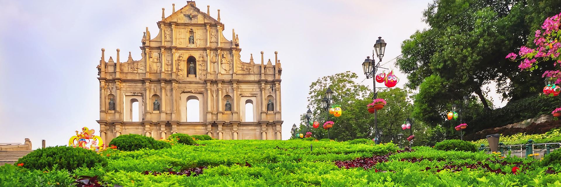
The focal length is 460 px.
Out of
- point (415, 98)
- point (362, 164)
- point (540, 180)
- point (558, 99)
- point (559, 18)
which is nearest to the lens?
point (540, 180)

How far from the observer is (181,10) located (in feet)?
133

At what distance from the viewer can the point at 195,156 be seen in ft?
30.3

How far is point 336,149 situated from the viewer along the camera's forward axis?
44.3ft

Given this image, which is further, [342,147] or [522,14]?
[522,14]

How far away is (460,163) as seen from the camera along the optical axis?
290 inches

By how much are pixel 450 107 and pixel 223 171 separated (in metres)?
23.6

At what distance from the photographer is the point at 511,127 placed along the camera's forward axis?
24.3 m

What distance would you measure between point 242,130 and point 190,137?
61.3 feet

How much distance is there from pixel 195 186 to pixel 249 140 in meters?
20.1

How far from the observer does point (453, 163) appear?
7320mm

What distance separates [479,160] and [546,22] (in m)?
3.68

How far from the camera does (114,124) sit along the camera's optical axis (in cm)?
3716

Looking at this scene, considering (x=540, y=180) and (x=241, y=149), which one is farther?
(x=241, y=149)

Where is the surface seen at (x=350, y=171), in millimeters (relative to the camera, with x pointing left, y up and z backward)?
(-838, -940, -5508)

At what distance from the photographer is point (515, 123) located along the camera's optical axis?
25094 millimetres

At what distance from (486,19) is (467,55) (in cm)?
216

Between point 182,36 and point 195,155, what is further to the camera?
point 182,36

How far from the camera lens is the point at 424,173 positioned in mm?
5641

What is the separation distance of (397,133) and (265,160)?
106ft

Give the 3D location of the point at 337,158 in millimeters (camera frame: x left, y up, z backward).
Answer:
(-1234, -1412, -9992)

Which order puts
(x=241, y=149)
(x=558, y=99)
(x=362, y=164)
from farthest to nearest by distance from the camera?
1. (x=558, y=99)
2. (x=241, y=149)
3. (x=362, y=164)

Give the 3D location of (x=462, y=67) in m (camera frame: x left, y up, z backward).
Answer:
(-9.93, 1.41, -24.95)
